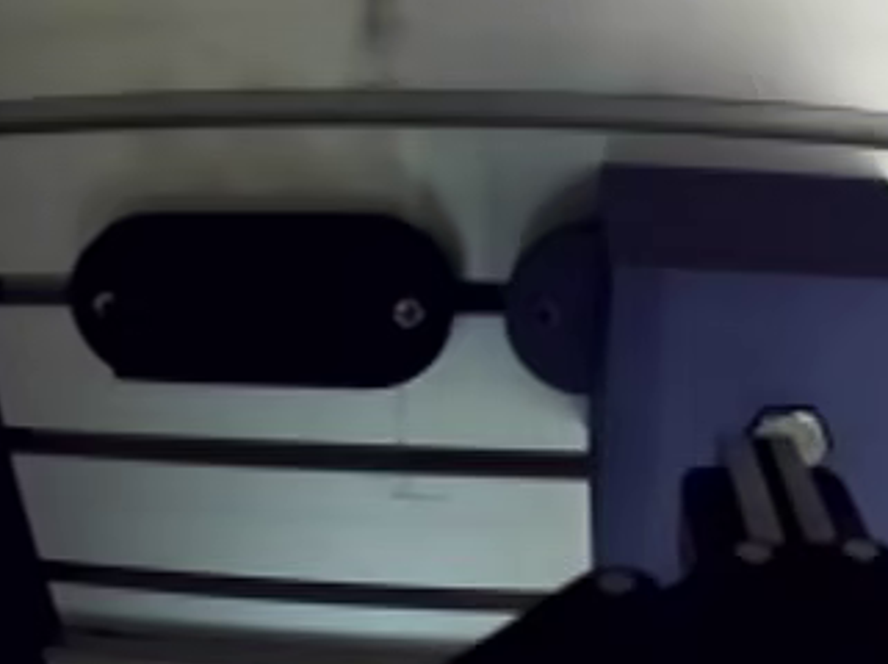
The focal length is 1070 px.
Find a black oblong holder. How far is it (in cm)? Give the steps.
Location: (225, 297)
Edge pixels: (265, 214), (265, 383)
Size in pixels = 383 - 214 = 169 px
Real size: about 4.4 cm
Distance = focal length * real size / size in pixels = 1070 * 4.4 / 169 = 27.9 cm
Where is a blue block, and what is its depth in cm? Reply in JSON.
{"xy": [792, 289], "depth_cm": 19.8}
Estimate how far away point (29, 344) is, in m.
0.279
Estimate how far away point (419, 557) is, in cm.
31.3
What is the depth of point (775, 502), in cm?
15.4
